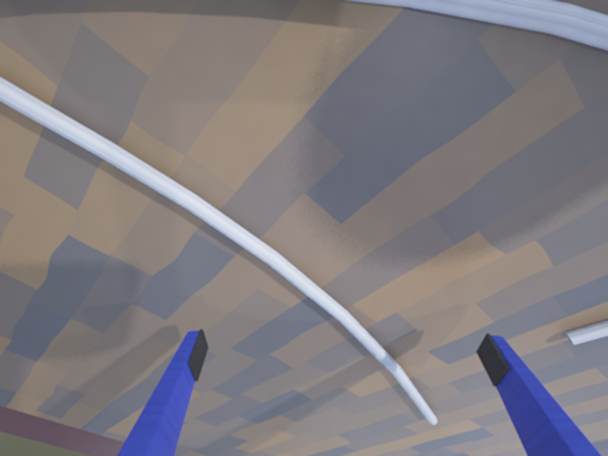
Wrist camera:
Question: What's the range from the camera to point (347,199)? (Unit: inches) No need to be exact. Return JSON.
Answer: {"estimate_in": 4}

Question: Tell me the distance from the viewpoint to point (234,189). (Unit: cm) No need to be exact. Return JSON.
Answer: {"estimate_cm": 10}

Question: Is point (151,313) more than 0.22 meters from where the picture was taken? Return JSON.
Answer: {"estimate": false}

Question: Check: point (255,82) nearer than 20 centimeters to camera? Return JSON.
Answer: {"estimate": true}

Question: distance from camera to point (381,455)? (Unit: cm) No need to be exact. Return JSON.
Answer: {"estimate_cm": 24}

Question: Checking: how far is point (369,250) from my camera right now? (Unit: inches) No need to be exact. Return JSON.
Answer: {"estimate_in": 4}

